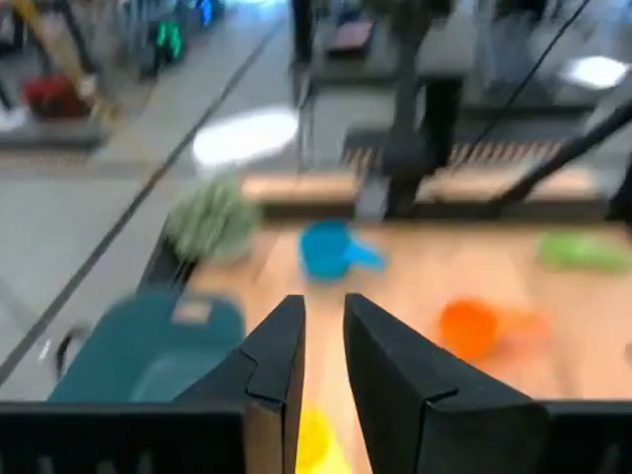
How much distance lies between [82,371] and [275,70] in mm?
3963

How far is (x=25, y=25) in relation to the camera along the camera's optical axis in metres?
3.581

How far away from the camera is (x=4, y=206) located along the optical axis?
279.0 centimetres

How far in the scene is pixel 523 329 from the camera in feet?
1.860

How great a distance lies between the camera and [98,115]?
143.62 inches

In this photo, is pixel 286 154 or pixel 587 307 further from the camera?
pixel 286 154

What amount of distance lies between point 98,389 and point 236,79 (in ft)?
13.081

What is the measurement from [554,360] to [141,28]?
4401mm

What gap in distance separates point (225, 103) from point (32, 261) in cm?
195.6

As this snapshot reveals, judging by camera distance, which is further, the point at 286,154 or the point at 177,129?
the point at 177,129

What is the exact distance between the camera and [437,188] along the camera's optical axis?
844 millimetres

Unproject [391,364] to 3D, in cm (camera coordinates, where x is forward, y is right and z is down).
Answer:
(7.5, 1.3, 2.2)

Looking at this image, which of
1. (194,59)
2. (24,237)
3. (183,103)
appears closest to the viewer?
(24,237)

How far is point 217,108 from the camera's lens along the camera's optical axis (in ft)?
11.489

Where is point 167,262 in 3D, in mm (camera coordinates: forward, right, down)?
(761, -270, 47)

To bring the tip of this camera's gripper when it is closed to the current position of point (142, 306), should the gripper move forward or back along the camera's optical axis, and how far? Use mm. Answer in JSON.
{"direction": "forward", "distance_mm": 426}

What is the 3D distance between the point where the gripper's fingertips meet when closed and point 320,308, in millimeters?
548

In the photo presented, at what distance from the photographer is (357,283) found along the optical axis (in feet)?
2.249

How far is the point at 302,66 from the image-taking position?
1.080 meters

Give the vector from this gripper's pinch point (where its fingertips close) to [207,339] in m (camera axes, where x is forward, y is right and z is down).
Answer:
(0.457, -0.151, 0.118)

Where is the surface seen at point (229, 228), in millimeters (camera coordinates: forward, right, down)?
(671, -138, -14)

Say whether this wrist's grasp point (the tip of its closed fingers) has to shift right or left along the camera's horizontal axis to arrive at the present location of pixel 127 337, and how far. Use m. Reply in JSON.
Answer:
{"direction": "left", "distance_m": 0.246}

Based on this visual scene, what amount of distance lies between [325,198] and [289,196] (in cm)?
7.5

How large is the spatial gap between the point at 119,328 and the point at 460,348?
0.435 meters

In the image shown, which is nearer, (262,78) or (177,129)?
(177,129)

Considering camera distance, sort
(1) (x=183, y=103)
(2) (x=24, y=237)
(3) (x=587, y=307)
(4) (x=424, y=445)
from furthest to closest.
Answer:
(1) (x=183, y=103), (2) (x=24, y=237), (3) (x=587, y=307), (4) (x=424, y=445)

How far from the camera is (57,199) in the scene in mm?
2780
